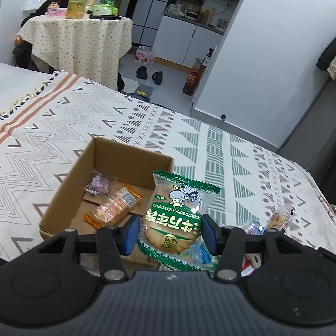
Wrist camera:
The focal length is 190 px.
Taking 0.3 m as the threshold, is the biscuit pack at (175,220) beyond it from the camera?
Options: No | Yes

No

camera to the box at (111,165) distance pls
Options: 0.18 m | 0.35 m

0.35 m

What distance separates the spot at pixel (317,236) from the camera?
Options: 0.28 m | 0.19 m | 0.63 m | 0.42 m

0.42 m

